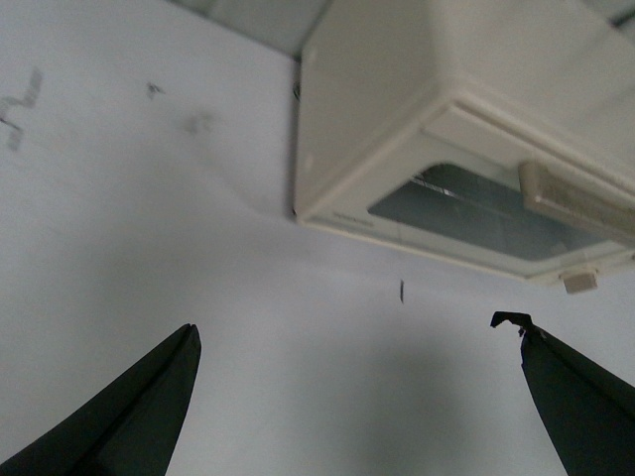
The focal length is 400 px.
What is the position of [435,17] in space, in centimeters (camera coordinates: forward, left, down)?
(21.1, -6.3, -12.2)

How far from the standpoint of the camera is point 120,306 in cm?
27.5

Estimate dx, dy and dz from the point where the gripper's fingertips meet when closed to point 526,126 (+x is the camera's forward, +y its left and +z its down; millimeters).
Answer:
(113, -105, -85)

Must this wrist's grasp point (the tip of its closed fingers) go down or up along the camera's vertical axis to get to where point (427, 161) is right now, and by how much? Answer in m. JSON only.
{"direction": "up", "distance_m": 0.072}

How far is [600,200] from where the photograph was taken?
0.860 ft

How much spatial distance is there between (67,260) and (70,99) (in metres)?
0.134

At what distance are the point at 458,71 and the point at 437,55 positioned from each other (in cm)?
1.5

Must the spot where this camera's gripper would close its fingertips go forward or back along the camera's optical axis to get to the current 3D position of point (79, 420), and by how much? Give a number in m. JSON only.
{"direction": "back", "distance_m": 0.035}

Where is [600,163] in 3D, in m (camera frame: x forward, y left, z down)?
(0.247, -0.178, -0.051)

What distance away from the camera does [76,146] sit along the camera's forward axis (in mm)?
300

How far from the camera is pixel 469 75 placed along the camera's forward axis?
201 millimetres

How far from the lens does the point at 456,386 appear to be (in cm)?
38.3

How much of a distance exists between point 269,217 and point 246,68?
168mm

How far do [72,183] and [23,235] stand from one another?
5.0 centimetres

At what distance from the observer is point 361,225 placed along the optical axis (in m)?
0.336

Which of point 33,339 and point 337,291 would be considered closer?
point 33,339

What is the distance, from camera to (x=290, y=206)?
1.218 ft

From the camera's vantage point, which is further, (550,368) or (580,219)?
(580,219)

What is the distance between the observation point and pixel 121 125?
32.3cm

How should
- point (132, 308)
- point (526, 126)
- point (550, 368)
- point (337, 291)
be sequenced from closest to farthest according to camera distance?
point (550, 368) → point (526, 126) → point (132, 308) → point (337, 291)

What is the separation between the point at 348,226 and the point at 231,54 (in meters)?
0.223

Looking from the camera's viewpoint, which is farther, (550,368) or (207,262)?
(207,262)

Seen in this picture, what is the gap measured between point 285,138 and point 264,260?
0.135 meters

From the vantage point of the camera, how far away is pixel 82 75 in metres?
0.322

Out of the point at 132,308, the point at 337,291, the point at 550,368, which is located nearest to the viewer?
the point at 550,368

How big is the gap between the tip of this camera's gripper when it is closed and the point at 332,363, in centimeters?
24.4

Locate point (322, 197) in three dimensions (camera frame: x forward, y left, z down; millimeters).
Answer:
(296, -4, -34)
